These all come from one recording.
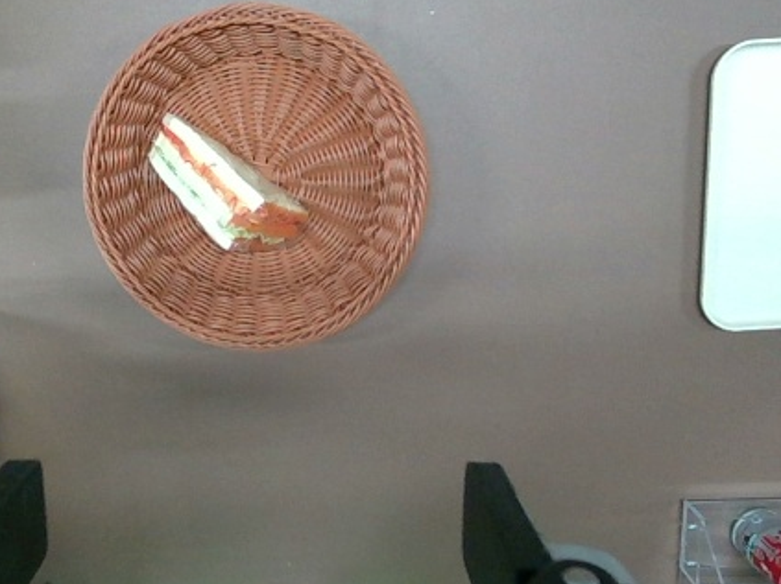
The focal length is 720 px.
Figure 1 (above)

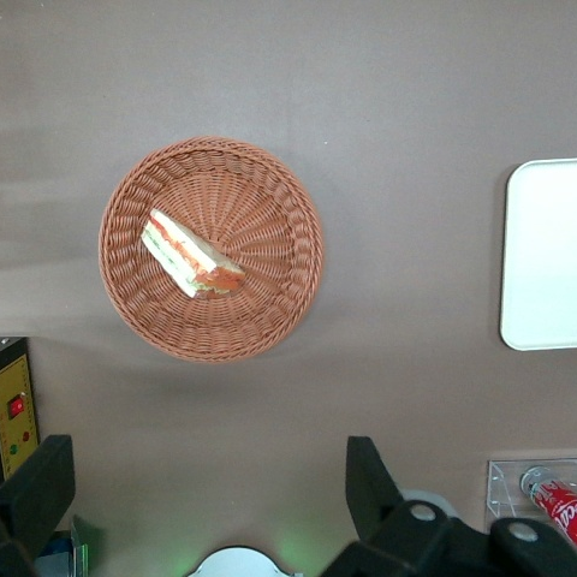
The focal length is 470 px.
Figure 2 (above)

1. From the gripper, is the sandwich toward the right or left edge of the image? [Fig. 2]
left
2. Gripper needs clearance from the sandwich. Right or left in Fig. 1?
right
